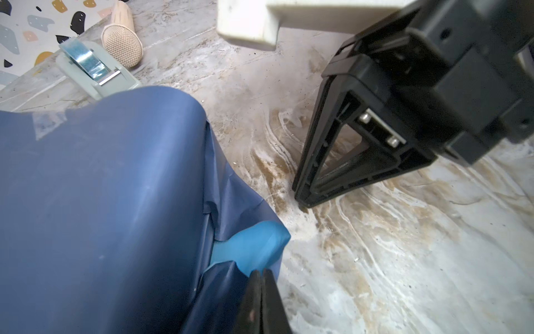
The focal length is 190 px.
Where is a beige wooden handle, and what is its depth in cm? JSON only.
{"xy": [121, 14], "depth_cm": 33.1}
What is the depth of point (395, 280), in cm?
11.7
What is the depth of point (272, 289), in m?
0.078
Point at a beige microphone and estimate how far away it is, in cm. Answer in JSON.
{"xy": [121, 42], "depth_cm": 25.9}
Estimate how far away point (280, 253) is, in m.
0.124
